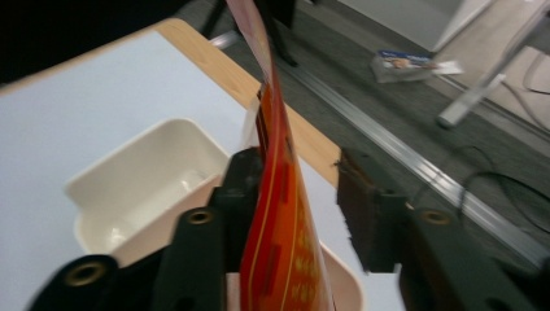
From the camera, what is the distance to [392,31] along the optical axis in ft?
4.96

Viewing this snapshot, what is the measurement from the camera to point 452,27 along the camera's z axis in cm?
137.0

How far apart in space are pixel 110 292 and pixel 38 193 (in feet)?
1.19

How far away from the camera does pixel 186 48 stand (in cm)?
49.3

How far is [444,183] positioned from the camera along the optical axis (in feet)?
3.68

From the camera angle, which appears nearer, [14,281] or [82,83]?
[14,281]

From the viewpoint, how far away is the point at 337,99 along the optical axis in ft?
4.36

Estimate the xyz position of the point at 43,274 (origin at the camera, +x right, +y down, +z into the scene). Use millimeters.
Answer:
(-231, 119, 280)

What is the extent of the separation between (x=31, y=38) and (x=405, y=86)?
1.58 m

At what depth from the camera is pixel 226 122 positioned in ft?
1.29

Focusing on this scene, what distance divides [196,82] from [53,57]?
107.0 cm

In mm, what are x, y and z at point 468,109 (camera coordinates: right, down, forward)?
(884, -208, 1272)

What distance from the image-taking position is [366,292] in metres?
0.29

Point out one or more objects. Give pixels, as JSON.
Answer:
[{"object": "orange packet", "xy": [279, 214]}]

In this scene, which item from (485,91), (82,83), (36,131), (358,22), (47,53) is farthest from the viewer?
(358,22)

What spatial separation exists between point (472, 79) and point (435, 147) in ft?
1.69

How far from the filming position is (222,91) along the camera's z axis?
42.2cm

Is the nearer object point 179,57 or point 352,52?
point 179,57
